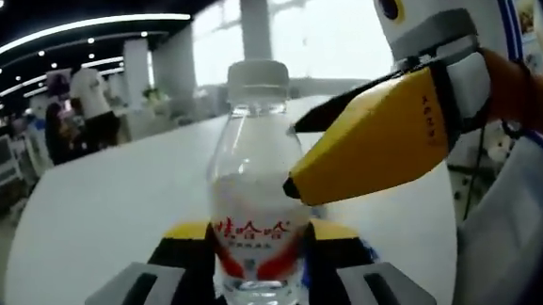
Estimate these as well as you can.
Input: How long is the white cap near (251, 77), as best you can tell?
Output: The length of the white cap near (251, 77) is about 3.0 centimeters.
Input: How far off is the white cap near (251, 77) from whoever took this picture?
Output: The estimated depth of the white cap near (251, 77) from the camera is 9.1 centimeters.
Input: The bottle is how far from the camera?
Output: The bottle lies at roughly 8.4 centimeters from the camera.
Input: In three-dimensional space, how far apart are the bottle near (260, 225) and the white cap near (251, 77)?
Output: distance from the bottle near (260, 225) to the white cap near (251, 77) is roughly 6.8 centimeters
